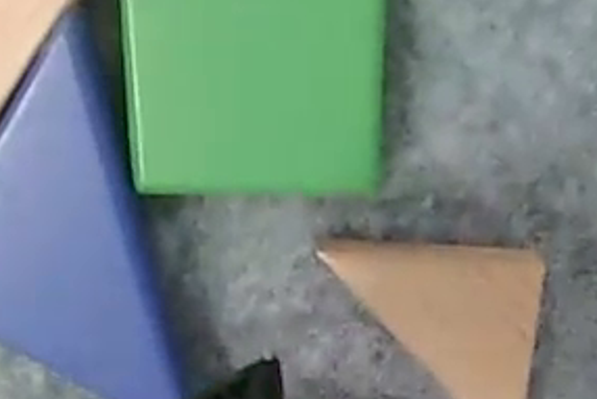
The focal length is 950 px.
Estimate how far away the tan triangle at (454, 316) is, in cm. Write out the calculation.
Actual span ≈ 2.5 cm
Opposite edges: (413, 356), (528, 247)
Span in pixels = √((528 - 413)² + (356 - 247)²) = 158 px
Depth = focal length × actual span / span in pixels = 950 × 2.5 / 158 = 15.0 cm
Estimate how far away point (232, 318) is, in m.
0.15
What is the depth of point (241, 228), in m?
0.15
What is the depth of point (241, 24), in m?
0.13
